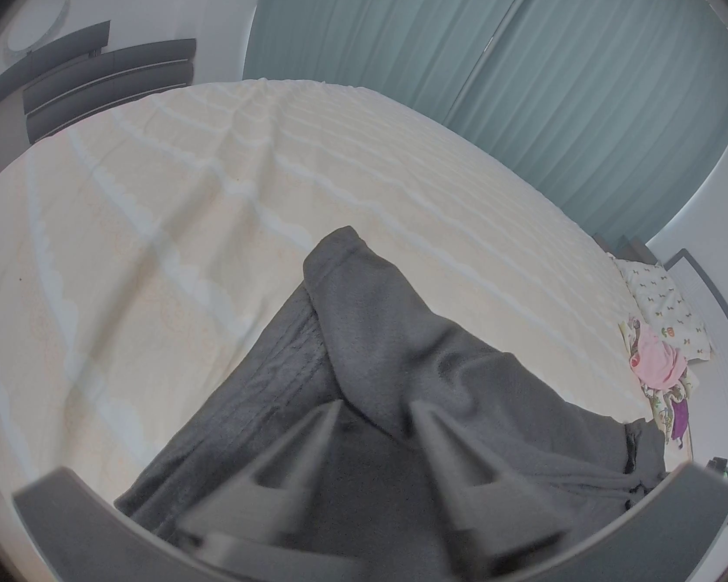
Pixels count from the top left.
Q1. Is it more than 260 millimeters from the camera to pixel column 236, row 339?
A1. no

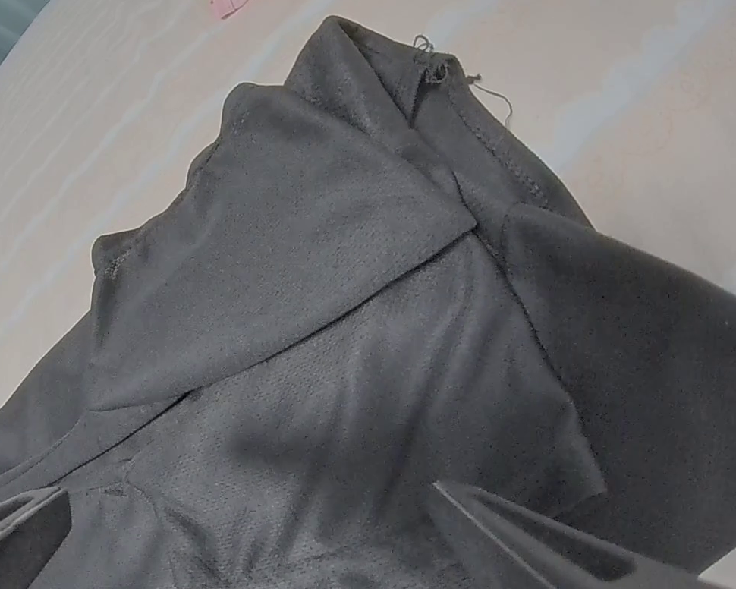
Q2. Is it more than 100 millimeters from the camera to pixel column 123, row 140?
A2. yes

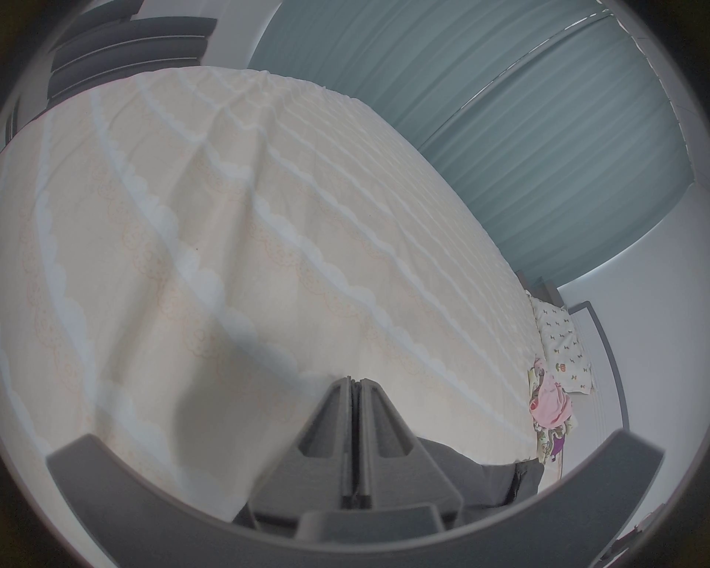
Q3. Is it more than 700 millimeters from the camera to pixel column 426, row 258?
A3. no

